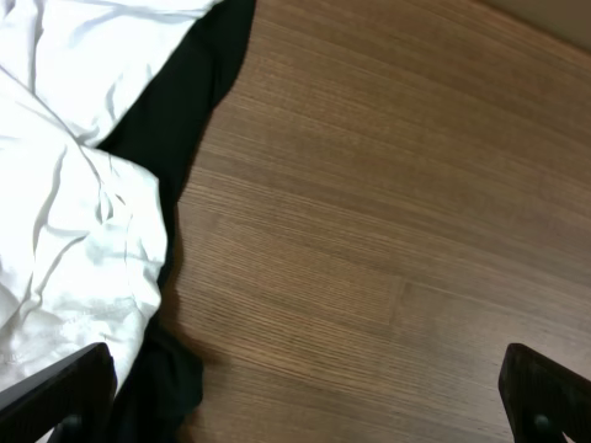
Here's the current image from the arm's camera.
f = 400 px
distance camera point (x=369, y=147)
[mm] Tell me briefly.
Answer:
The z-distance from the camera to point (x=369, y=147) is 346 mm.
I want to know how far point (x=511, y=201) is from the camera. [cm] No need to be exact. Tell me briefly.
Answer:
The z-distance from the camera to point (x=511, y=201) is 36 cm.
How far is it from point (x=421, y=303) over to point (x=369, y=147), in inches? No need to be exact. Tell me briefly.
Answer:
A straight line from point (x=421, y=303) to point (x=369, y=147) would be 6 in long.
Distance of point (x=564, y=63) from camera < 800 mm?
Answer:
yes
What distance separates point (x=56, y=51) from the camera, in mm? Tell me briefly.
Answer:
Looking through the camera, point (x=56, y=51) is about 298 mm away.
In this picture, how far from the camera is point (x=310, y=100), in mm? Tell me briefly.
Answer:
Measured from the camera, point (x=310, y=100) is 343 mm away.
